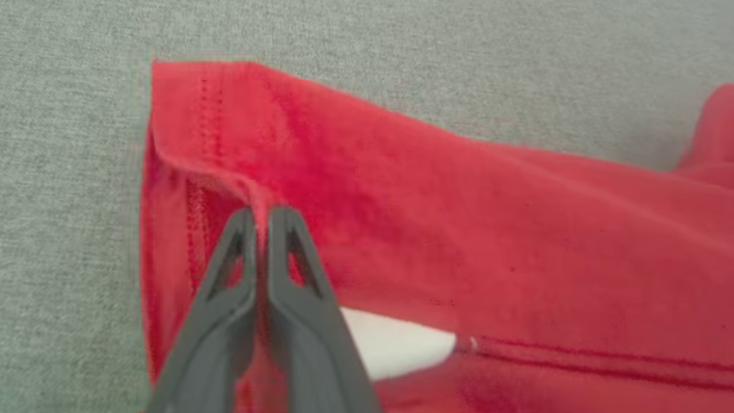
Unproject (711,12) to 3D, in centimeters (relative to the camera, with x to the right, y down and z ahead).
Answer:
(17.3, -9.9, 29.0)

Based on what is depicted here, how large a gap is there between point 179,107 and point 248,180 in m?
0.033

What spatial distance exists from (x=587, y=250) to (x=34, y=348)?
5.14 inches

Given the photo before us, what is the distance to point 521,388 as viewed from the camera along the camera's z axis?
0.120 meters

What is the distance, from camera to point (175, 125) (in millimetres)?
123

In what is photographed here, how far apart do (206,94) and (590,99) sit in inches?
5.79

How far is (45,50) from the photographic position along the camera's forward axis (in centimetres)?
14.1

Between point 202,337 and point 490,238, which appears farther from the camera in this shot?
point 490,238

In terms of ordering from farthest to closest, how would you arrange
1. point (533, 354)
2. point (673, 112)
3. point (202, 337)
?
point (673, 112) > point (533, 354) > point (202, 337)

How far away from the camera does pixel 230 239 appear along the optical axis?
0.092 m

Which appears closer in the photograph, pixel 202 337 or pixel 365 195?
pixel 202 337

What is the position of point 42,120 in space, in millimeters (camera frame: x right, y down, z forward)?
(-93, -25, 128)

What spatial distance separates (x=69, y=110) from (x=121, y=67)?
0.077 feet

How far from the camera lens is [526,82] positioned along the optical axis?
20.1 centimetres

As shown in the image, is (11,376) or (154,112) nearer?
(11,376)

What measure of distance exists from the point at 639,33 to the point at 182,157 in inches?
8.69

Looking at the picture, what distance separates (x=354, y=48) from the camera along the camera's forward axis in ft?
0.602

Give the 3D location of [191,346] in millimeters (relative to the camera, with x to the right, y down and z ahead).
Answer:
(-25, 20, 69)

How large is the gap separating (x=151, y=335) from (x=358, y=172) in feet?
0.206

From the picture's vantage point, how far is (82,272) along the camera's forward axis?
0.112 m

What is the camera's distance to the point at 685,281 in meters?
0.134

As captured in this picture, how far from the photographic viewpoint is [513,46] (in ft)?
0.699

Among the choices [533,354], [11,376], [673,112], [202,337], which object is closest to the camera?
[202,337]
